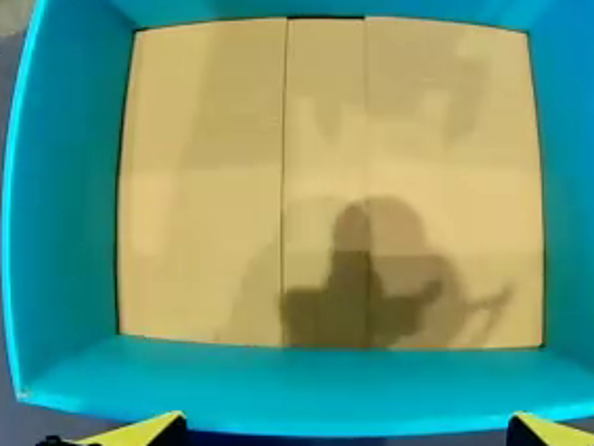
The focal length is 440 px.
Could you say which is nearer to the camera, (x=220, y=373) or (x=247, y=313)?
(x=220, y=373)

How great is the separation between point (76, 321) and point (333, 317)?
0.196m

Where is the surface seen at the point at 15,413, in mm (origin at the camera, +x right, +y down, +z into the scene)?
(-305, 191, 368)

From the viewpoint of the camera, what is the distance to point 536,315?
31.5cm

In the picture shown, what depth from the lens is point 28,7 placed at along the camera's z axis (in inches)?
51.12

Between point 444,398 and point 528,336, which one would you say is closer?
point 444,398

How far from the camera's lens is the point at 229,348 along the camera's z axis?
1.086 feet

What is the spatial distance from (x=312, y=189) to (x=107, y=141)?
6.94 inches

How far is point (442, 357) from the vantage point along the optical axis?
0.302m

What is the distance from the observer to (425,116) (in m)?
0.335

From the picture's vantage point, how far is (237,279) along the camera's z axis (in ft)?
1.129

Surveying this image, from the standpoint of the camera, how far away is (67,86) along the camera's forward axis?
27.9 cm

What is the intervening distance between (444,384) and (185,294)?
0.695 ft

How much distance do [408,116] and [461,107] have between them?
44 millimetres

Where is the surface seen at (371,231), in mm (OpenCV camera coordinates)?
(56, 6, 334)

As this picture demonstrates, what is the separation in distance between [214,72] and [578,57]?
284 millimetres

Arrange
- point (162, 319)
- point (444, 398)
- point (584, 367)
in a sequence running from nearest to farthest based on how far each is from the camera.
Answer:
1. point (444, 398)
2. point (584, 367)
3. point (162, 319)

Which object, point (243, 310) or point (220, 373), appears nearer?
point (220, 373)

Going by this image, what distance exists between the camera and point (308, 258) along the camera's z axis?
339 millimetres

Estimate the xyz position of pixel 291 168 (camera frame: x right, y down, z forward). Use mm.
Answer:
(-4, -42, 344)

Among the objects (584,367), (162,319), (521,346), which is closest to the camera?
(584,367)

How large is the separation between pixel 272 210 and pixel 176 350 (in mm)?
131

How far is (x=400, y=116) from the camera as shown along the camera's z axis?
1.106ft
